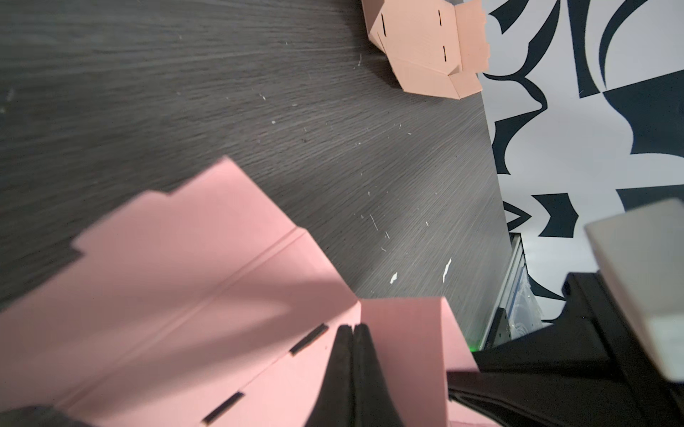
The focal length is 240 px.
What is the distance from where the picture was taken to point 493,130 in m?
0.515

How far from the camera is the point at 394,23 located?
25.2cm

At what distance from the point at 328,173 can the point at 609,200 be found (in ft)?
1.826

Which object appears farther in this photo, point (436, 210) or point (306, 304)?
point (436, 210)

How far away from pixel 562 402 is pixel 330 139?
182 mm

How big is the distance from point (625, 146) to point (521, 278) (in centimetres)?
29.3

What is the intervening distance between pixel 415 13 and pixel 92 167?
329 millimetres

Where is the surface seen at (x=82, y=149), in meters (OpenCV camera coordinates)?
(-0.107, -0.020, 0.095)

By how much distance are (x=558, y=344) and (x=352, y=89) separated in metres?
0.201

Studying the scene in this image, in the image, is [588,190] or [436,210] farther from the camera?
[588,190]

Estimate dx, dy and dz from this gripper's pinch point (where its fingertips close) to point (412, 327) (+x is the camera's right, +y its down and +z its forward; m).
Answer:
(0.025, -0.005, 0.000)

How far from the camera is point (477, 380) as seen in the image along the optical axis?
0.388 feet

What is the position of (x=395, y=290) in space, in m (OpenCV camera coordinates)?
(0.044, 0.078, 0.230)

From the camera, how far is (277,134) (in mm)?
154

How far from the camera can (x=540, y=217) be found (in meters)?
0.524

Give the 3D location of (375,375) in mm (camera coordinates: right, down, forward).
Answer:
(7, 46, 68)

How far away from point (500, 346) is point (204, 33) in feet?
0.717

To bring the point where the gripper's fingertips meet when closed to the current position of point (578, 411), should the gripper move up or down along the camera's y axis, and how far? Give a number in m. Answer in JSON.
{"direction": "down", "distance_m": 0.026}

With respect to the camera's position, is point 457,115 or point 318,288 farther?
point 457,115

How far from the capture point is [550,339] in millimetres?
114

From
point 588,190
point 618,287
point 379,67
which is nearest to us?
point 618,287

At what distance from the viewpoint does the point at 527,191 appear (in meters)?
0.520

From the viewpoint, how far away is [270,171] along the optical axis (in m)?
0.149

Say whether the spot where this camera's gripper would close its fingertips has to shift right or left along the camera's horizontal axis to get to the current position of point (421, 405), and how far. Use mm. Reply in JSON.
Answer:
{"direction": "right", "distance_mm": 25}

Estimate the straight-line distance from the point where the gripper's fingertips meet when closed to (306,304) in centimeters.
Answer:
2.3

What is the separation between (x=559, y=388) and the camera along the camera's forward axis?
101 mm

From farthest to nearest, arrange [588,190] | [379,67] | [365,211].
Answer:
[588,190], [379,67], [365,211]
